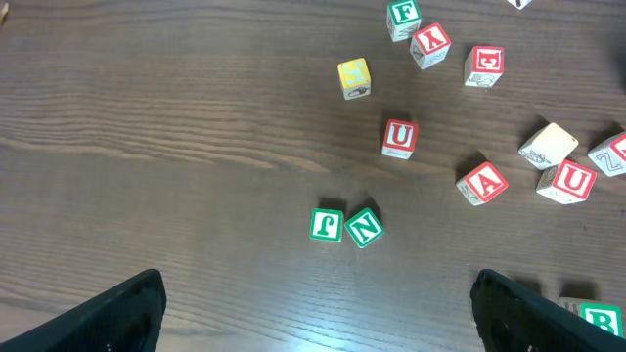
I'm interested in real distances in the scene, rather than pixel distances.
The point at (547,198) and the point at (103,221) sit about 49.8 cm from each other.
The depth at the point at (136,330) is 8.4 cm.
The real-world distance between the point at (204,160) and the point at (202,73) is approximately 11.6 cm.
